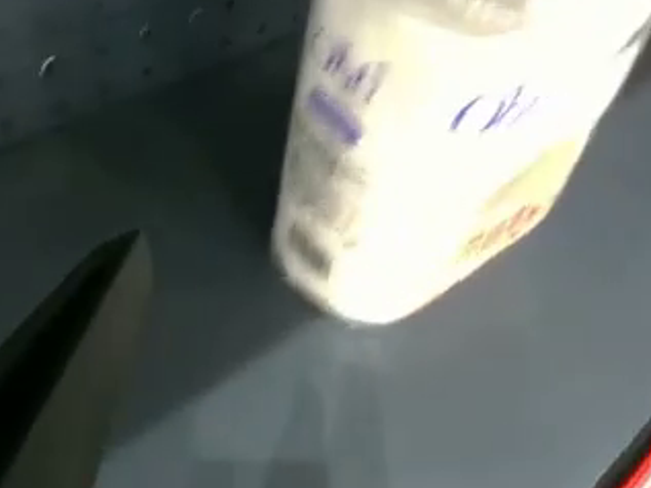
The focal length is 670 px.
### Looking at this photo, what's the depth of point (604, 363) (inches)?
11.8 in.

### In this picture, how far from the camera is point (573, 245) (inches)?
13.4 in.

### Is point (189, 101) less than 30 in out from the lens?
Yes.

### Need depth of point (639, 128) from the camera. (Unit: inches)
15.9 in.

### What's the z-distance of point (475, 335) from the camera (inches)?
11.8 in.

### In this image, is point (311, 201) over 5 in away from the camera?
Yes.

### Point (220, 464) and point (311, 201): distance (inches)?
4.2 in.

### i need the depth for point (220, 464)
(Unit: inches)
10.1 in.

